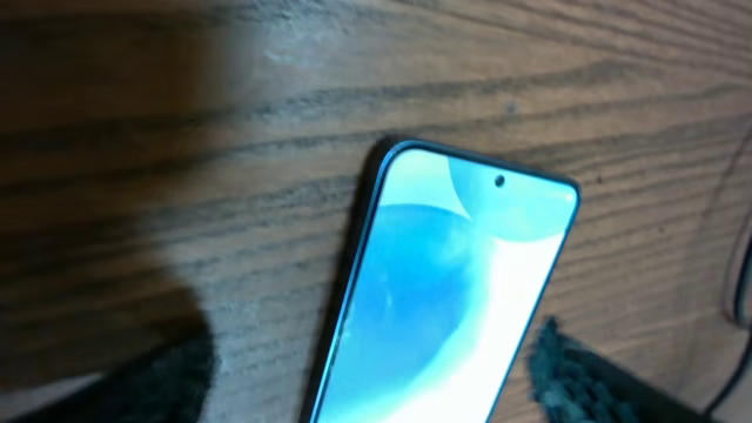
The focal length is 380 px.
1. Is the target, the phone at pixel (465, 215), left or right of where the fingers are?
Right
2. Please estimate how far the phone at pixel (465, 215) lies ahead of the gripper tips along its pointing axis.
0.025m
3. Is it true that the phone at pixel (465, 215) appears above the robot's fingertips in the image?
Yes
